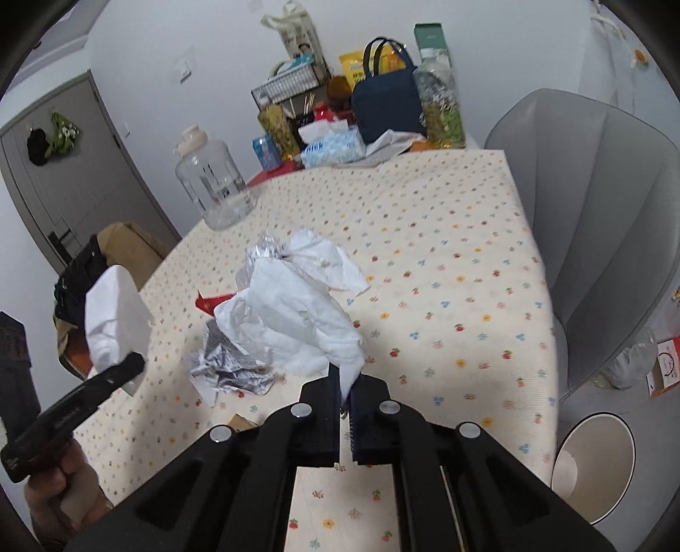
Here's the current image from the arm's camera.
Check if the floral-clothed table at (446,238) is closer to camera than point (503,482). no
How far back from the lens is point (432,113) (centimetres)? roughly 42.2 cm
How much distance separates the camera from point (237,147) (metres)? roughly 1.035 m
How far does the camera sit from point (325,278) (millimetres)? roughly 271 mm
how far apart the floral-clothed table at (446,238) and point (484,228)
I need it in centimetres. roughly 5.0 cm
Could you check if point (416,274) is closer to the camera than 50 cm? yes
